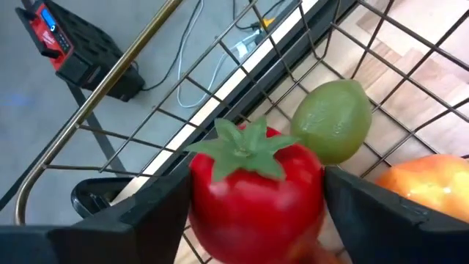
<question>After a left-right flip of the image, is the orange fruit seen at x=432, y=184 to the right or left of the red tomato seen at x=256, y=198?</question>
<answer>left</answer>
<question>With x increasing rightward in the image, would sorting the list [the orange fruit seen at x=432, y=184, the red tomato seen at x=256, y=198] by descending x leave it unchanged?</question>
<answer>yes</answer>
